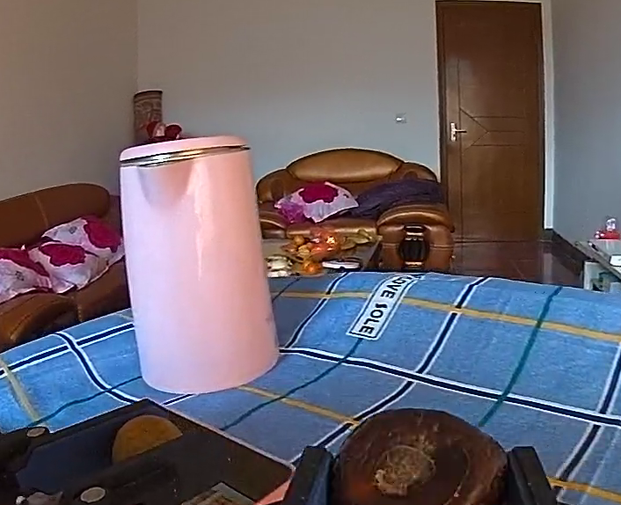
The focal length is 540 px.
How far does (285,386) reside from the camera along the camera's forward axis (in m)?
0.451

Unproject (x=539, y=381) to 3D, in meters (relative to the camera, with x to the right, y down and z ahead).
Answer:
(0.172, 0.096, 0.375)

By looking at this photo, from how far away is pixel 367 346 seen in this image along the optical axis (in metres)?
0.484

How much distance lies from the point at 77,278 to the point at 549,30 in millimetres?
3905

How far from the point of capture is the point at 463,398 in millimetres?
387

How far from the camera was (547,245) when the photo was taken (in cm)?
415.7

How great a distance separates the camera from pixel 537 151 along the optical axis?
417.8 centimetres

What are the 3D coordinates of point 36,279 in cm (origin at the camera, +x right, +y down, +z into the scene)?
(-126.6, 8.3, 225.6)

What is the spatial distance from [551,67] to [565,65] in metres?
0.382

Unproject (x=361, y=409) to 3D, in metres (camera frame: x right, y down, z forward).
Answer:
(0.037, 0.118, 0.394)

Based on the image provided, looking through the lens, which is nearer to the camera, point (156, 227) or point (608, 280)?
point (156, 227)

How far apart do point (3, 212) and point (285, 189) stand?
2040mm

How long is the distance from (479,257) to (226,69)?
8.524 ft

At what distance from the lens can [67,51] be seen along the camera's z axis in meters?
3.541

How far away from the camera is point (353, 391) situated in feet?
1.396

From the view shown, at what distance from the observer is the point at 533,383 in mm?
377

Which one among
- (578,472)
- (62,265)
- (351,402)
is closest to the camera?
(578,472)

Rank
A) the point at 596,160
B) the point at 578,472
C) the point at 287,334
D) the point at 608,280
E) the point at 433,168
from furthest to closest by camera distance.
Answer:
the point at 433,168 → the point at 596,160 → the point at 608,280 → the point at 287,334 → the point at 578,472

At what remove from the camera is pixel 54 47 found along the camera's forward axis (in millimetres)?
3390

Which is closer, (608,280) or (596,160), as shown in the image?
(608,280)

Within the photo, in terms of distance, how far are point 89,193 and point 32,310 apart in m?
1.642

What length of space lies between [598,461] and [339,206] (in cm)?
336.1

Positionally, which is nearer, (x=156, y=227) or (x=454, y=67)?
(x=156, y=227)
